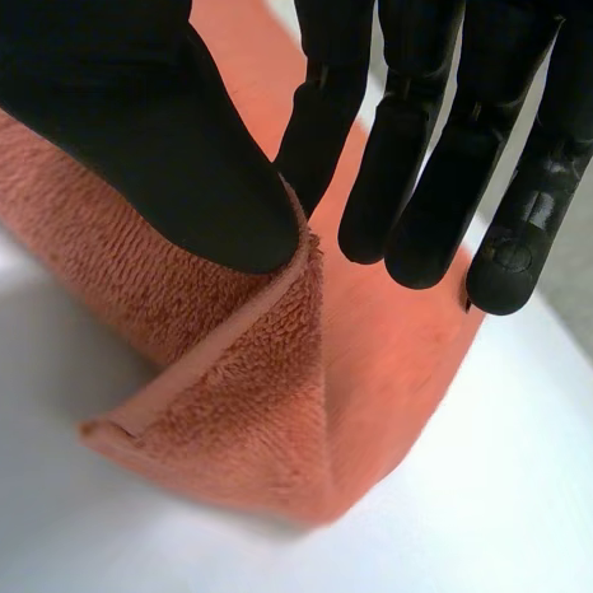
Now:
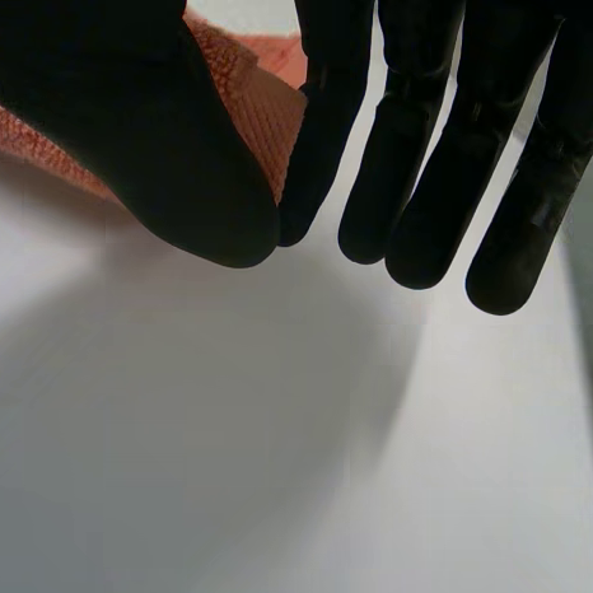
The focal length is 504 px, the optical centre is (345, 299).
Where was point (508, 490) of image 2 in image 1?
out of view
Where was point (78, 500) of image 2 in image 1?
out of view
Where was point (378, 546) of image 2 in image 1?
out of view
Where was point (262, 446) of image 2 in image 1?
out of view
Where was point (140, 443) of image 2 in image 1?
out of view
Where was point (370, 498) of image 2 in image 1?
out of view
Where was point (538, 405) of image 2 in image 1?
out of view
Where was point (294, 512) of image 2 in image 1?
out of view
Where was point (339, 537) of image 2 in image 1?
out of view
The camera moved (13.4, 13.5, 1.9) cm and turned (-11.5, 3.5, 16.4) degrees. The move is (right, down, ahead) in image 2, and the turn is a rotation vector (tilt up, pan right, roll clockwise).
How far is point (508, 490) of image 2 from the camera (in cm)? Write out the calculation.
Same point in image 1: out of view, so can't triangulate
Depth ≈ 23.7 cm
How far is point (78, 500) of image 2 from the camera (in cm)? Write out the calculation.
Same point in image 1: out of view, so can't triangulate
Depth ≈ 13.0 cm
